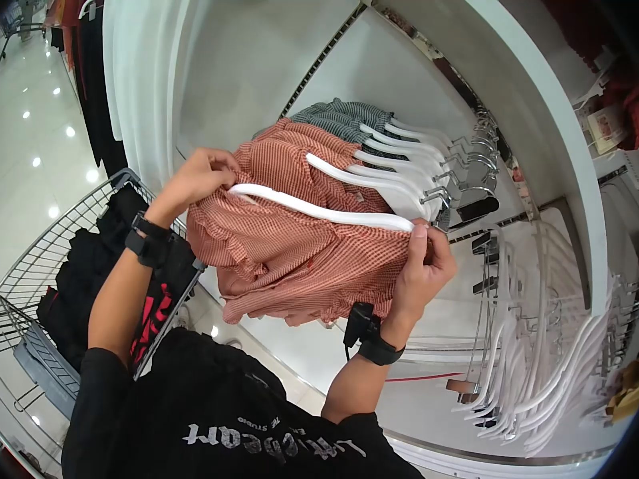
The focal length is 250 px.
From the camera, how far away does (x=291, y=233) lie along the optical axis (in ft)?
1.049

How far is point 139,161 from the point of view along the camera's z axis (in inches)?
21.04

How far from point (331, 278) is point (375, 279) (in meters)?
0.063

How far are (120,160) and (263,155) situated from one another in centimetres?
78.1

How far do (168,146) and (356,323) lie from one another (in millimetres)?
542

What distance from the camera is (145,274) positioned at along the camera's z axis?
24.3 cm

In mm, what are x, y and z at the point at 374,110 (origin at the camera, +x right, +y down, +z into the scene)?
(111, -254, 428)

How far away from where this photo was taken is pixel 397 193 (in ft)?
0.916

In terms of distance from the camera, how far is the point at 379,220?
25.6 cm

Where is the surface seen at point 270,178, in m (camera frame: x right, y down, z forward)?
(-0.075, -0.092, 0.361)

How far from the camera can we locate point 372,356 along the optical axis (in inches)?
11.48

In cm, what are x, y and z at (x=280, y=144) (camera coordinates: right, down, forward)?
(-5.2, -13.0, 31.5)

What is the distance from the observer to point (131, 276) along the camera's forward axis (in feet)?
0.718

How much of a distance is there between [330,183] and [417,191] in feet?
0.400

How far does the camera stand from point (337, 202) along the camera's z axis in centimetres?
35.2

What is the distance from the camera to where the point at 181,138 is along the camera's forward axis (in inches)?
44.69
